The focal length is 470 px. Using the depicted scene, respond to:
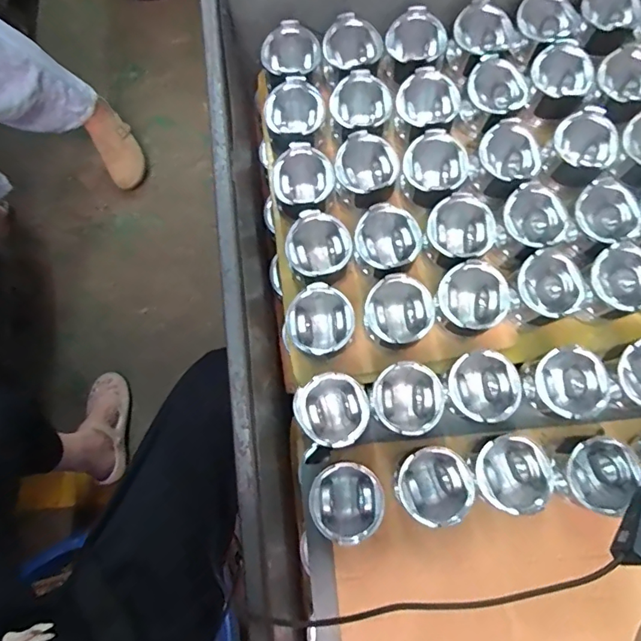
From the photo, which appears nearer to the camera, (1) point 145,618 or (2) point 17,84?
(1) point 145,618

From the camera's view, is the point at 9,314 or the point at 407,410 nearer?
the point at 407,410

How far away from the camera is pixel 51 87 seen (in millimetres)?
967

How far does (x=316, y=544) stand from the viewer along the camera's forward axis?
59.0cm

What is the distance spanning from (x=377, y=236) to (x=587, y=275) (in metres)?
0.27

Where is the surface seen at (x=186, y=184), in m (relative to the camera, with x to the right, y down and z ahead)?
(-0.349, -0.356, 1.229)

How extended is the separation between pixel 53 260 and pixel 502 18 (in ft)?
3.65

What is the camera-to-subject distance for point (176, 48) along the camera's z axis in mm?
1315

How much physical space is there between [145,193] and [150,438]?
0.84 m

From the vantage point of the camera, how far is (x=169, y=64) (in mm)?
1312

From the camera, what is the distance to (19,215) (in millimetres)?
1193

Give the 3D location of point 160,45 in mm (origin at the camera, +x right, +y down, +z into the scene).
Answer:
(-450, -771, 1323)

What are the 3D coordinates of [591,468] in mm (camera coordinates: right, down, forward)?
(326, 178, 566)

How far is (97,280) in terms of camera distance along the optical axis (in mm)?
1196

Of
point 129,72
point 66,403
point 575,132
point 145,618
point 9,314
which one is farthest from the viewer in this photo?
point 129,72

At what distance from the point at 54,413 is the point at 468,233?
2.975 ft

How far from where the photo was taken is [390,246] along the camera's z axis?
2.124 ft

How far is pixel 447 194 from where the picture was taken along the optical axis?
1.940ft

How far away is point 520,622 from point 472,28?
0.77 metres

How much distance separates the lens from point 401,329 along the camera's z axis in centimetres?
61.6

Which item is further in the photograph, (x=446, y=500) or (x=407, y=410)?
(x=407, y=410)

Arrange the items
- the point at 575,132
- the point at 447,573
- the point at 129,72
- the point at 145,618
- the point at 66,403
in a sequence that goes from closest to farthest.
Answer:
1. the point at 145,618
2. the point at 447,573
3. the point at 575,132
4. the point at 66,403
5. the point at 129,72

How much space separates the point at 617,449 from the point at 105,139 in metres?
1.21
